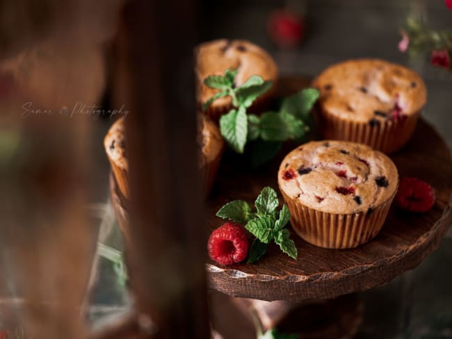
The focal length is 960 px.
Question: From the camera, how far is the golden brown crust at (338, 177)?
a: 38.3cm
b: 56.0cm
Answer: b: 56.0cm

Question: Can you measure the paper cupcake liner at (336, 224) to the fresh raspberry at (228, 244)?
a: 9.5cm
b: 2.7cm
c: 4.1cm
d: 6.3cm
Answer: d: 6.3cm

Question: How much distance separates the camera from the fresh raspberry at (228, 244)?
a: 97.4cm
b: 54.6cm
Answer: b: 54.6cm

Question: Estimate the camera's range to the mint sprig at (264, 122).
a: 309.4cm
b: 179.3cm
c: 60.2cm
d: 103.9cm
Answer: c: 60.2cm

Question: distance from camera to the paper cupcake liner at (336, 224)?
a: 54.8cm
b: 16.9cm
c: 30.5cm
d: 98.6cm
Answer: a: 54.8cm

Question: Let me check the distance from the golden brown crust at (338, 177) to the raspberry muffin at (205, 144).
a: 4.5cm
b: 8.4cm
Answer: b: 8.4cm

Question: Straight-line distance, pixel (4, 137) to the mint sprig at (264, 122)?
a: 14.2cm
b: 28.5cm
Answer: b: 28.5cm

